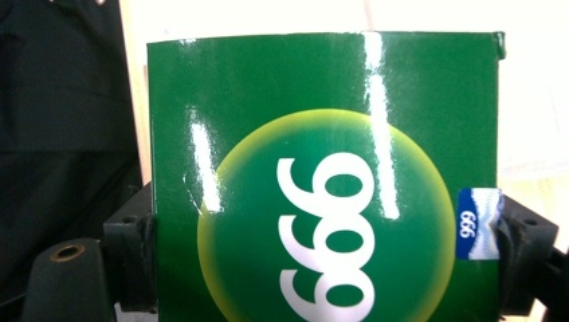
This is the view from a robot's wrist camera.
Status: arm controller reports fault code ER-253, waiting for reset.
Which sits in front relative to the camera, the surface at column 544, row 138 or the surface at column 491, row 195?
the surface at column 491, row 195
Which is nearer to the camera, would you say: the surface at column 550, row 213 or the green box seen at column 322, row 181?
the green box seen at column 322, row 181
Say how far the green box seen at column 322, row 181 is from the surface at column 491, row 195.
approximately 3.9 centimetres
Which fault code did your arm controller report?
ER-253
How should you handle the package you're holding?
I should keep a gentle, even grip on its sides so that it doesn't get crushed or slip.
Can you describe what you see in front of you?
A shiny green box with a yellow-edged circle and white digits fills most of my view, held between dark gripper fingers. Behind it is a pale, bright surface, with dark material on the left.
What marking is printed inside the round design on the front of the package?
It has large white digits that look like 999 or 666, depending on which way up you read them.
What's the camera's distance to the surface at column 389, row 58?
approximately 6.2 centimetres
